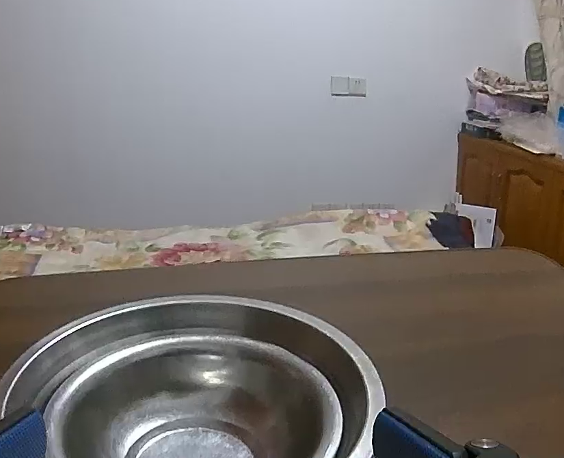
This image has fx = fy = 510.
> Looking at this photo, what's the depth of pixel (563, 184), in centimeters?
The range from the camera to pixel (563, 184) is 163cm.
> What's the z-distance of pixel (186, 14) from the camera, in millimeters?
The z-distance from the camera to pixel (186, 14) is 2049mm.
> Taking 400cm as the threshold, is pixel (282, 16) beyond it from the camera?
no
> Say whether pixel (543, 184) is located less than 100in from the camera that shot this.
yes
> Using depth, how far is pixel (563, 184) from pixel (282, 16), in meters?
The 3D distance between pixel (563, 184) and pixel (282, 16) comes to 1.35m.
